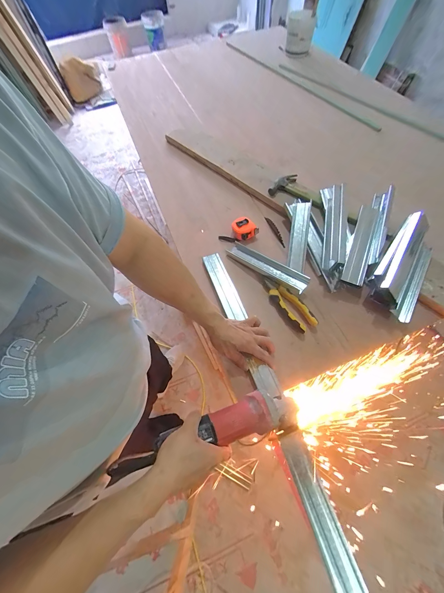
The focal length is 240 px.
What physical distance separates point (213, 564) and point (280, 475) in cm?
39.5

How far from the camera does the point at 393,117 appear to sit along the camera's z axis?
3.432 ft

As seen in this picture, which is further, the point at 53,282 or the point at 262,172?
the point at 262,172

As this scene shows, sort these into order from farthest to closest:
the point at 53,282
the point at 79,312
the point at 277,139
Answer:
the point at 277,139
the point at 79,312
the point at 53,282

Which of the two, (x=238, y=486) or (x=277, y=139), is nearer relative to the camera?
(x=277, y=139)

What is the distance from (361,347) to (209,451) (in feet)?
1.316

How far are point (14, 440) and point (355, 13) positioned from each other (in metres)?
2.432

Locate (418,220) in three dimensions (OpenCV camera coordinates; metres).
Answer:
(0.517, -0.200, 0.623)

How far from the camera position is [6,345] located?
0.180m

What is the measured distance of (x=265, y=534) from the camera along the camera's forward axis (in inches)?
36.61

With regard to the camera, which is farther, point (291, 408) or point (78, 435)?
point (291, 408)

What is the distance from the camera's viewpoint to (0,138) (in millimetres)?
172

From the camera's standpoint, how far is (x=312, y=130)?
909mm

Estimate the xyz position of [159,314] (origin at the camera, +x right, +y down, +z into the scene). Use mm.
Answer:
(-379, 111, 1433)

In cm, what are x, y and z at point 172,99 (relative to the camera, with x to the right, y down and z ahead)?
(-22.9, -90.6, 109.1)

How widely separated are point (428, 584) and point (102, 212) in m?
1.534

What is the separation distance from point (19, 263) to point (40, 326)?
0.056m

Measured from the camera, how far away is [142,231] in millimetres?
361

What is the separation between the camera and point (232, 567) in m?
0.889

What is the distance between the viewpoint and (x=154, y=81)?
118.9cm

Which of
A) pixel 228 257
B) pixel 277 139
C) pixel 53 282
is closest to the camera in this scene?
pixel 53 282

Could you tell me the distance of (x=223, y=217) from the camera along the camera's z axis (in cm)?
74.7

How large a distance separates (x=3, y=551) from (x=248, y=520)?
102.2 centimetres
